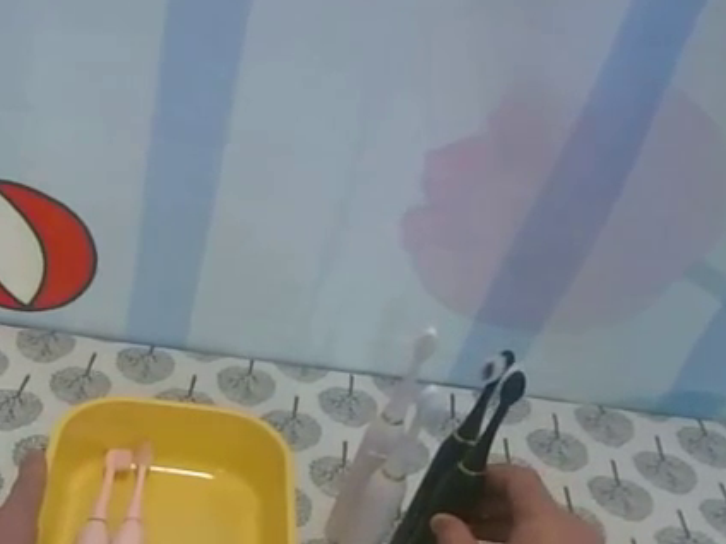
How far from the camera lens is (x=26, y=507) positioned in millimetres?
463

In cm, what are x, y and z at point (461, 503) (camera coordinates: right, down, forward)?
(5.5, 14.9, 52.4)

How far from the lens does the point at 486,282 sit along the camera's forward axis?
0.746m

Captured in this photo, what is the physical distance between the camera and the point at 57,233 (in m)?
0.685

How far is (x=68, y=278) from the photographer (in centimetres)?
70.9

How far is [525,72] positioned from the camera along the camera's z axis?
638 mm

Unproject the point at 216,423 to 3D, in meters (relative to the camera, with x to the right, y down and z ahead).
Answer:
(-0.105, 0.120, 0.624)

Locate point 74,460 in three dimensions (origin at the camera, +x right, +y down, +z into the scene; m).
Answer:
(-0.203, 0.147, 0.591)

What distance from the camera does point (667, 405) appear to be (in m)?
0.841

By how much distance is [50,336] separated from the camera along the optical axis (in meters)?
0.724

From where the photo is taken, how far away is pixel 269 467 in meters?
0.596

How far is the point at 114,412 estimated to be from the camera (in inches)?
23.71
